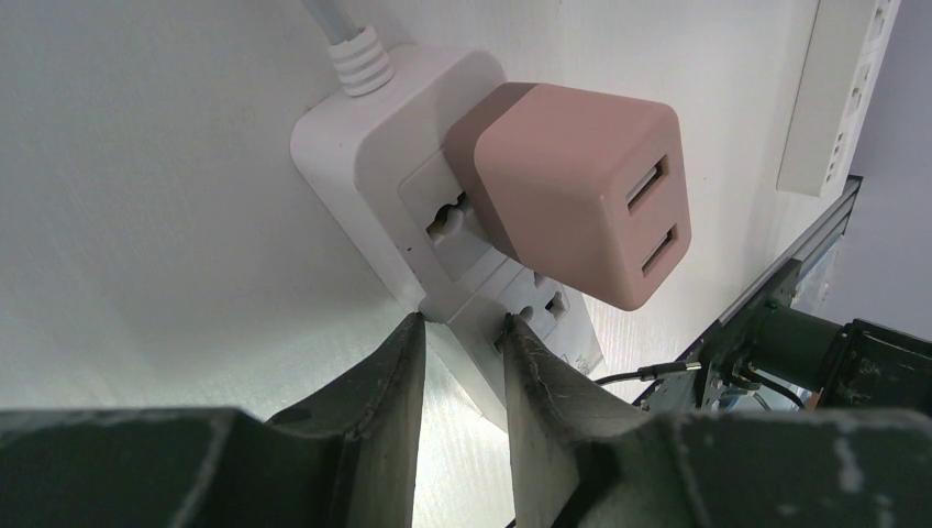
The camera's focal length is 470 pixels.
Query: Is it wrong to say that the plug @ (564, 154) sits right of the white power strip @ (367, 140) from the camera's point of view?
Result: no
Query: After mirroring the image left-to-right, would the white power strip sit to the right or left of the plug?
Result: right
